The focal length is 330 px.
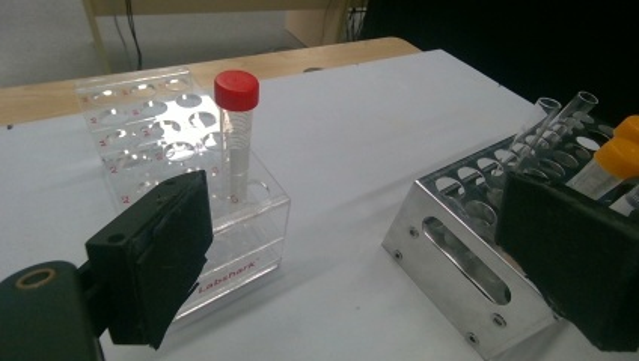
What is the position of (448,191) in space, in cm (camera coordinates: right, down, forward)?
(8.1, 0.7, 20.4)

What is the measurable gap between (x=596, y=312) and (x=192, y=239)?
92 mm

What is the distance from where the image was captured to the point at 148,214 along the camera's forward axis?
0.07 meters

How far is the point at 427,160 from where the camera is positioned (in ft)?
1.13

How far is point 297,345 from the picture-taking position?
0.642 ft

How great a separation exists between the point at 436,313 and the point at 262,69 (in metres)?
0.38

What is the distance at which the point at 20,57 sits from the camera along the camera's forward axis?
1.54 meters

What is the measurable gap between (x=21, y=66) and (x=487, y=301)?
2047 millimetres

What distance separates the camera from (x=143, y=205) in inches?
2.95

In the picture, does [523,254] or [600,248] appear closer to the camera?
[600,248]

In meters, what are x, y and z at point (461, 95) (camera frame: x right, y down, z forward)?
(0.202, -0.121, 0.463)

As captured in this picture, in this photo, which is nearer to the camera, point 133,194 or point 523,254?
point 523,254

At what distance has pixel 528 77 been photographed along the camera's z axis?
0.90 metres

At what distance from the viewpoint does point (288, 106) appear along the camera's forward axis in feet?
1.22

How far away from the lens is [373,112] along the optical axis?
0.39 m

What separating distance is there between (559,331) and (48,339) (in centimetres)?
29.1

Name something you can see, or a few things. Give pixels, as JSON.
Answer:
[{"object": "clear acrylic rack", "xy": [249, 226]}]

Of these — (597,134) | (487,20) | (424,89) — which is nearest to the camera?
(597,134)
